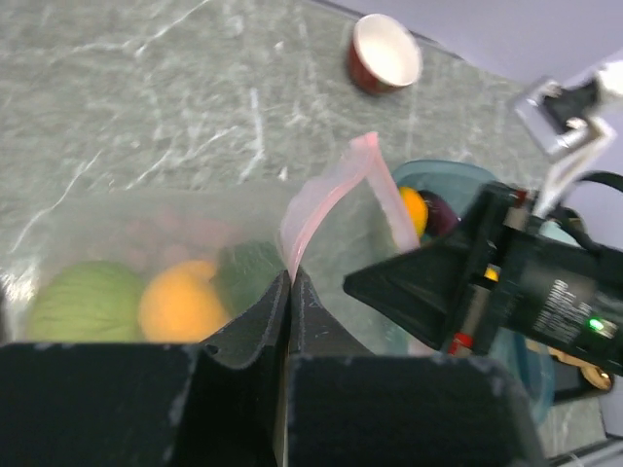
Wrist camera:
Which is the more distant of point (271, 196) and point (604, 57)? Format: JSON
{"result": "point (604, 57)"}

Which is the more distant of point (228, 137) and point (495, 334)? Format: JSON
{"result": "point (228, 137)"}

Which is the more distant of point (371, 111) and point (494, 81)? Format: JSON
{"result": "point (494, 81)"}

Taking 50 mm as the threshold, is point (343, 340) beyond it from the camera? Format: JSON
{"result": true}

